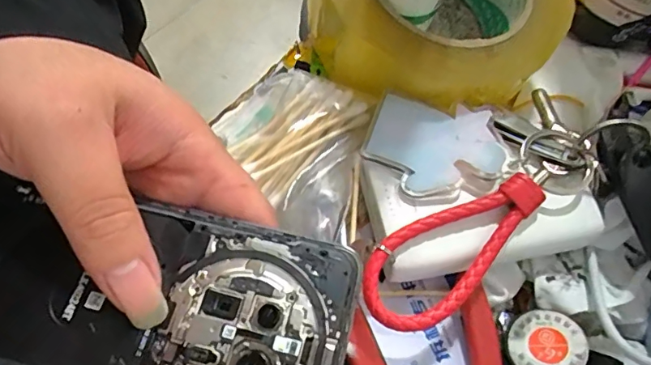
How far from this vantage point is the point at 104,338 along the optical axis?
6.16 inches

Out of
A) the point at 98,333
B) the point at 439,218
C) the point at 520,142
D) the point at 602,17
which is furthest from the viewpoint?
the point at 602,17

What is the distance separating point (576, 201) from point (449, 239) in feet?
0.202

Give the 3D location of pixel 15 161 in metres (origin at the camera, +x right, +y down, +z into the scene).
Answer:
(-0.092, -0.006, 0.148)

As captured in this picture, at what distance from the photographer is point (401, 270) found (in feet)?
0.681

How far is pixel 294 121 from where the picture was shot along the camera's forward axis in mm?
224

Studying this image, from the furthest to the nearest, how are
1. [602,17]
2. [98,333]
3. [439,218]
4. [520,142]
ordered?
[602,17] → [520,142] → [439,218] → [98,333]

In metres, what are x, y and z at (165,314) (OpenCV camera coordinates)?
(-0.051, 0.042, 0.160)

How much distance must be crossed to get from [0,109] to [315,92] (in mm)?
129

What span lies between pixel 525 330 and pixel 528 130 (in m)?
0.088

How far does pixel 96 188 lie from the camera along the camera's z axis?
0.487 ft

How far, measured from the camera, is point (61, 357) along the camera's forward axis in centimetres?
15.3

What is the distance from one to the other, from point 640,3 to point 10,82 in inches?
11.62

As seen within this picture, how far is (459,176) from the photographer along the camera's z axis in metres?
0.216

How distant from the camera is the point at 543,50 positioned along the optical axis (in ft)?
0.739

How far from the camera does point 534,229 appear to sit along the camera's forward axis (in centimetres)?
21.6

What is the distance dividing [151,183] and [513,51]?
0.552ft

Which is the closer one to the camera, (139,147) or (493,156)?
(139,147)

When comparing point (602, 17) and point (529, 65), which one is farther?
point (602, 17)

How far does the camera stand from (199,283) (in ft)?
0.541

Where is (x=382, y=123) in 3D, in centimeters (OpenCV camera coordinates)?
(2.5, -2.7, 22.3)

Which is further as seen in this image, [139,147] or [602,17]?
[602,17]
